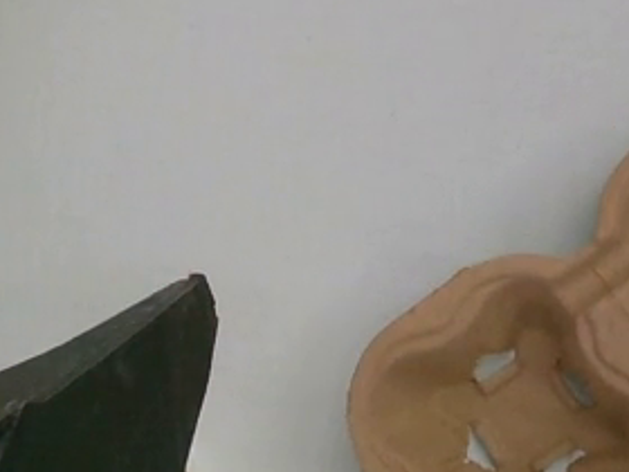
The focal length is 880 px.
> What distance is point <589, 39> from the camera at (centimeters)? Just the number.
34.4
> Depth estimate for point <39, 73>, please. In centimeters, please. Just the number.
45.2
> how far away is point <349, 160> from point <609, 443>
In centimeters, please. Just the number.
15.8
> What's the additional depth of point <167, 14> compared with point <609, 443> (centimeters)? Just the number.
11.1
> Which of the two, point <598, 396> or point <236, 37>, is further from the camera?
point <236, 37>
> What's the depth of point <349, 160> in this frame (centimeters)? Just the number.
37.9
